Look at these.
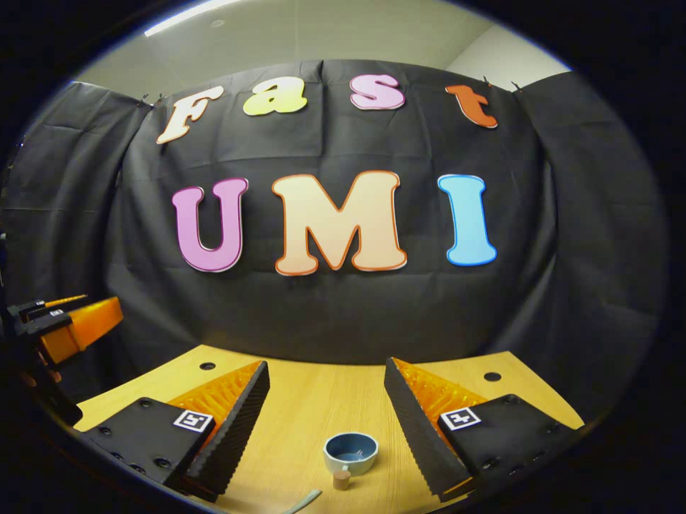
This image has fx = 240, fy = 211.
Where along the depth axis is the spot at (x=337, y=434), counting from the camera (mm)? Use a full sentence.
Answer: Looking through the camera, the spot at (x=337, y=434) is about 320 mm away.
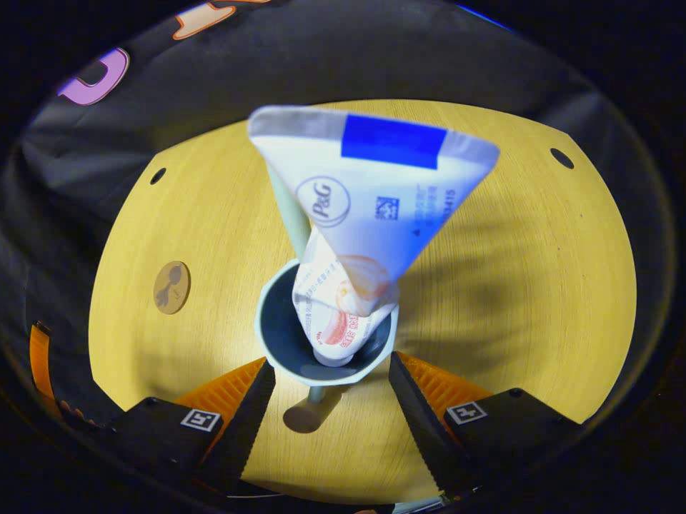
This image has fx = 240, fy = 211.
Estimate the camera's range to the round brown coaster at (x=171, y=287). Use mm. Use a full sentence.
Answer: The round brown coaster at (x=171, y=287) lies at roughly 251 mm from the camera.
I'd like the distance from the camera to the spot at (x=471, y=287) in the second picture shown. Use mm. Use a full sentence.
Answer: The z-distance from the camera to the spot at (x=471, y=287) in the second picture shown is 197 mm.
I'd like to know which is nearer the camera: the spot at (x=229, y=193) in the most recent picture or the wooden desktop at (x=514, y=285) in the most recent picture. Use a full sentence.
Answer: Between the wooden desktop at (x=514, y=285) in the most recent picture and the spot at (x=229, y=193) in the most recent picture, the nearer to the camera turns out to be the wooden desktop at (x=514, y=285) in the most recent picture.
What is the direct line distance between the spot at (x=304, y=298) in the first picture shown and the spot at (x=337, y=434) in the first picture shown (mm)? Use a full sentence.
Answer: The distance from the spot at (x=304, y=298) in the first picture shown to the spot at (x=337, y=434) in the first picture shown is 424 mm.
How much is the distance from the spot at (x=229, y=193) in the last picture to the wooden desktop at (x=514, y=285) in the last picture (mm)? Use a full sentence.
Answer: Taking depth into account, the spot at (x=229, y=193) in the last picture and the wooden desktop at (x=514, y=285) in the last picture are 393 mm apart.
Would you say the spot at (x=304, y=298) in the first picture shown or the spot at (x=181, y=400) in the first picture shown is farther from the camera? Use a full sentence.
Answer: From the camera's viewpoint, the farther of the spot at (x=304, y=298) in the first picture shown and the spot at (x=181, y=400) in the first picture shown is the spot at (x=304, y=298) in the first picture shown.
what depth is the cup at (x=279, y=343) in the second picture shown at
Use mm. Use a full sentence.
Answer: The cup at (x=279, y=343) in the second picture shown lies at roughly 125 mm from the camera.
